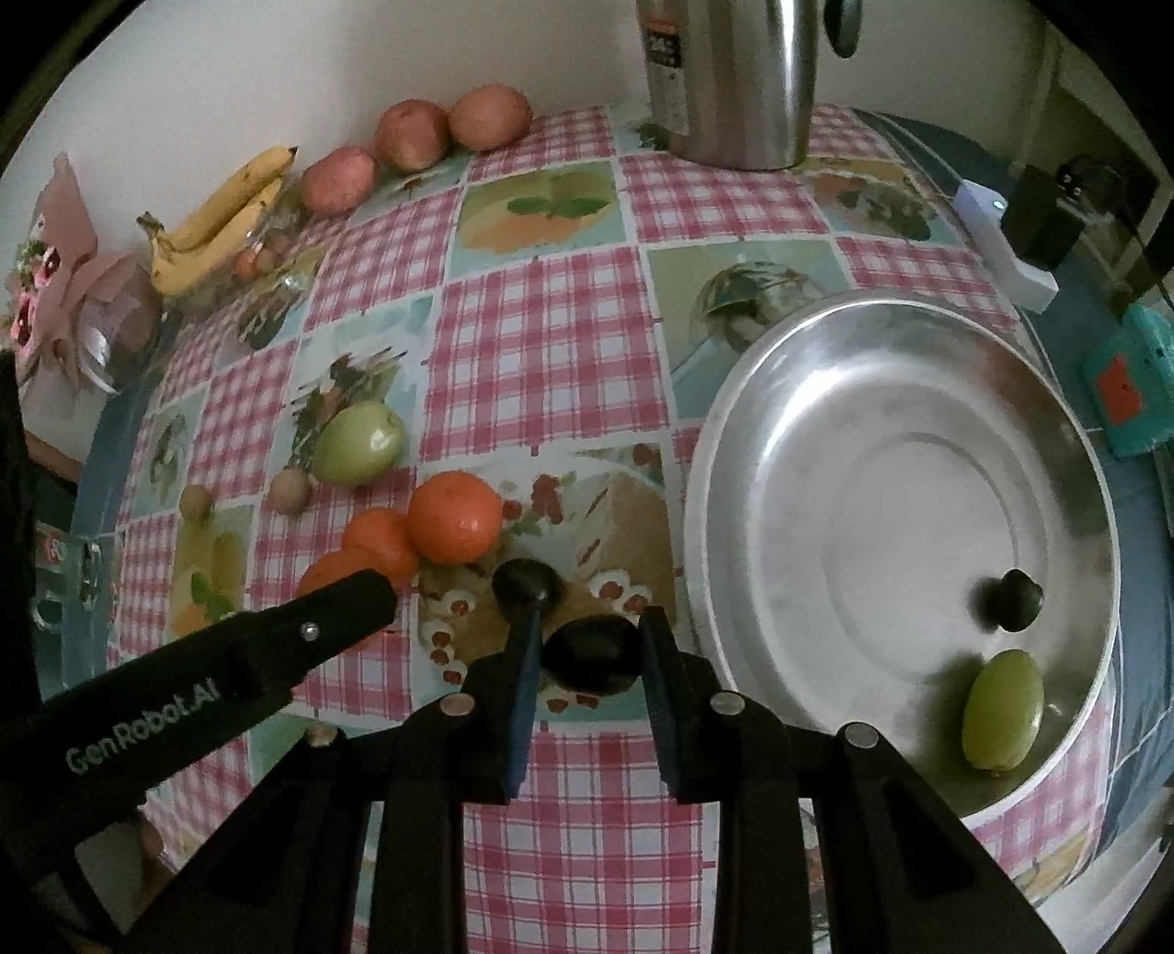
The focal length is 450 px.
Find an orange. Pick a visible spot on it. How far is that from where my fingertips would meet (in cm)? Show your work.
Where the fingertips would meet: pixel (588, 628), depth: about 12.9 cm
Orange: pixel (454, 511), depth: about 16.4 cm
Forward = object depth - fingertip depth = 16.4 - 12.9 = 3.5 cm
Right of the fingertips: about -5.0 cm
Down from the fingertips: about -3.4 cm
Total distance = sqrt(forward^2 + right^2 + down^2) = sqrt(3.5^2 + (-5.0)^2 + (-3.4)^2) = 7.0 cm
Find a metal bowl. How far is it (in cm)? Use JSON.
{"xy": [882, 459], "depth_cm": 16.6}
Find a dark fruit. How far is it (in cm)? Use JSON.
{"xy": [593, 654], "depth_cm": 10.9}
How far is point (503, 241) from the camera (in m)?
0.246
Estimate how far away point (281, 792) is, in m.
0.049
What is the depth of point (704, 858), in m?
0.130
